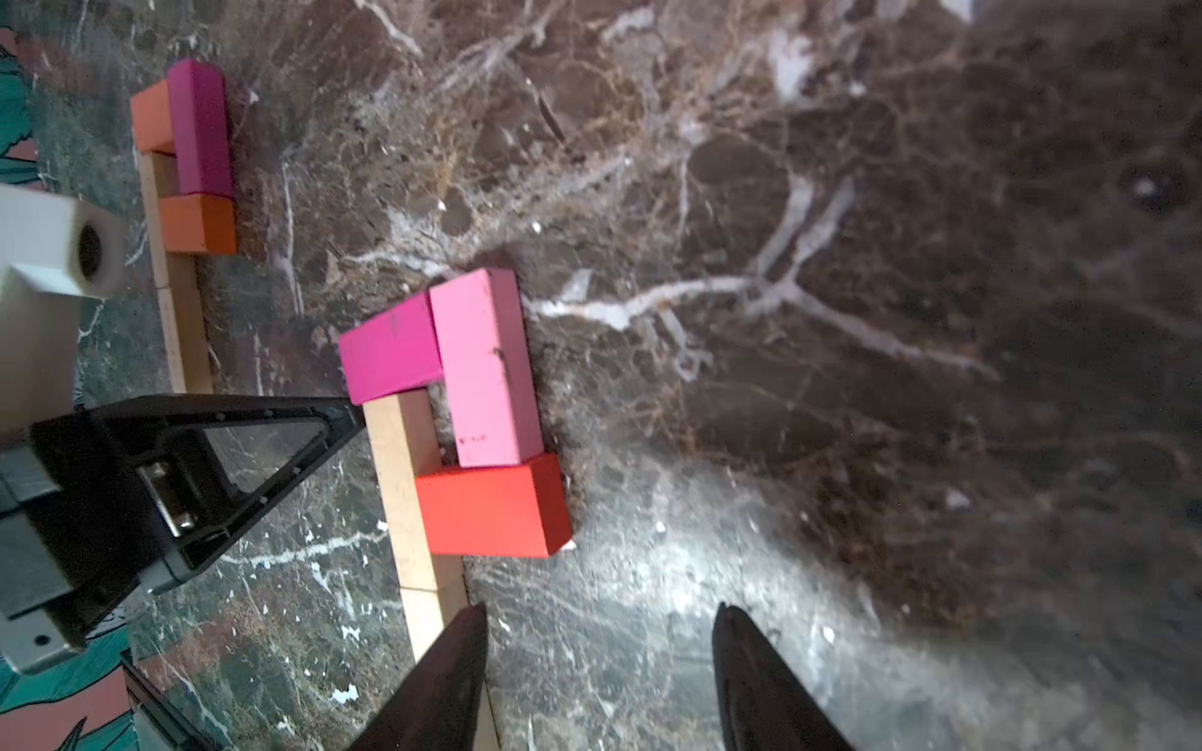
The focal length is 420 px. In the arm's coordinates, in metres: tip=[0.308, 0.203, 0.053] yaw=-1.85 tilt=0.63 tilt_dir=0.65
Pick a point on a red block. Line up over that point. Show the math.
Red block: pixel (494, 509)
Spot straight below the gripper: (666, 548)
Error right in the image ~ -0.056 m
Error up in the image ~ 0.006 m
Image right, in the arm's axes = (cos(yaw), sin(yaw)) = (cos(-1.85), sin(-1.85)) = (-0.276, -0.961)
Image up, in the arm's axes = (-sin(yaw), cos(yaw)) = (0.961, -0.276)
Move = error right * image right + error up * image up = -0.056 * (-0.276, -0.961) + 0.006 * (0.961, -0.276) = (0.021, 0.052) m
Goal = tip + move = (0.308, 0.203) + (0.021, 0.052) = (0.329, 0.255) m
Distance to move = sqrt(0.021**2 + 0.052**2) = 0.056 m
Lined up before the move (within 0.02 m)? 0.056 >= 0.02, so no
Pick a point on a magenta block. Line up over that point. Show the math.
Magenta block: pixel (194, 79)
Spot straight below the gripper: (666, 548)
Error right in the image ~ -0.255 m
Error up in the image ~ 0.184 m
Image right, in the arm's axes = (cos(yaw), sin(yaw)) = (cos(-1.85), sin(-1.85)) = (-0.276, -0.961)
Image up, in the arm's axes = (-sin(yaw), cos(yaw)) = (0.961, -0.276)
Move = error right * image right + error up * image up = -0.255 * (-0.276, -0.961) + 0.184 * (0.961, -0.276) = (0.247, 0.194) m
Goal = tip + move = (0.308, 0.203) + (0.247, 0.194) = (0.555, 0.397) m
Distance to move = sqrt(0.247**2 + 0.194**2) = 0.314 m
Lined up before the move (within 0.02 m)? 0.314 >= 0.02, so no
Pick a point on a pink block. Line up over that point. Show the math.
Pink block: pixel (477, 306)
Spot straight below the gripper: (666, 548)
Error right in the image ~ -0.060 m
Error up in the image ~ 0.070 m
Image right, in the arm's axes = (cos(yaw), sin(yaw)) = (cos(-1.85), sin(-1.85)) = (-0.276, -0.961)
Image up, in the arm's axes = (-sin(yaw), cos(yaw)) = (0.961, -0.276)
Move = error right * image right + error up * image up = -0.060 * (-0.276, -0.961) + 0.070 * (0.961, -0.276) = (0.084, 0.038) m
Goal = tip + move = (0.308, 0.203) + (0.084, 0.038) = (0.392, 0.241) m
Distance to move = sqrt(0.084**2 + 0.038**2) = 0.092 m
Lined up before the move (within 0.02 m)? 0.092 >= 0.02, so no
